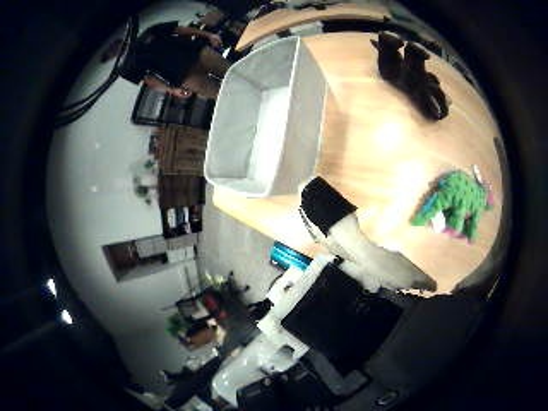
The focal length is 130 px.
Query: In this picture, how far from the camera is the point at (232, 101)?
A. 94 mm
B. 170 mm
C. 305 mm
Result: C
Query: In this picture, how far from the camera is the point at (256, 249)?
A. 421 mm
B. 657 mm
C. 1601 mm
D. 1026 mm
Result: C
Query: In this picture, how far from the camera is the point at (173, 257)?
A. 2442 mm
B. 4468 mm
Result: A
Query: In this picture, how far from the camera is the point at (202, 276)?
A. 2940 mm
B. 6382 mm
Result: A
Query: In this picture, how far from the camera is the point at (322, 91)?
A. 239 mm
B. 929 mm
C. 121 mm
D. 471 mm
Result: A
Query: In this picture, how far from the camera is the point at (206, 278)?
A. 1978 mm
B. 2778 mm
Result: B
